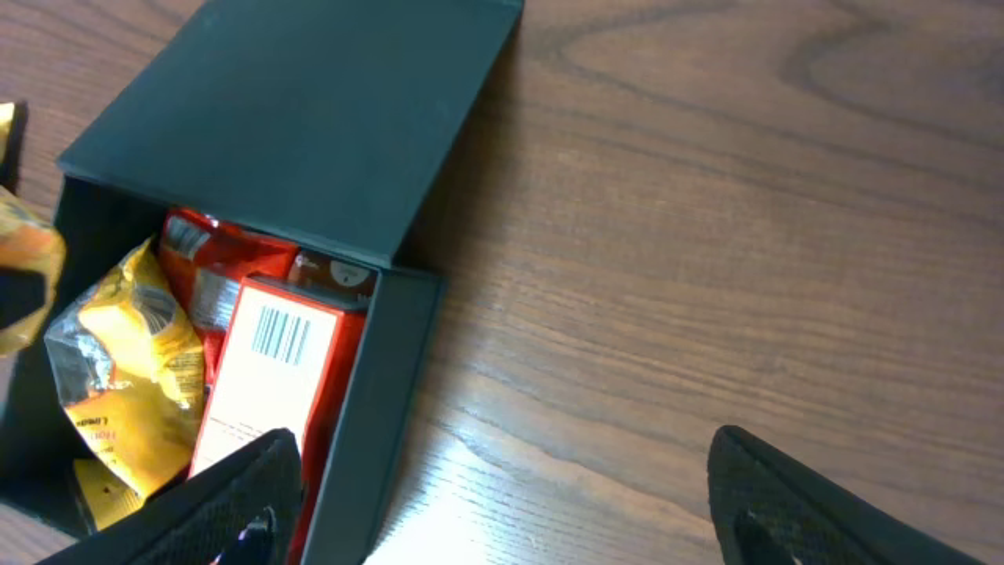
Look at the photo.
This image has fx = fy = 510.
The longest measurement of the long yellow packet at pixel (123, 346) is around 10.6 cm.
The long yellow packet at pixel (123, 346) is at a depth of 26.2 cm.
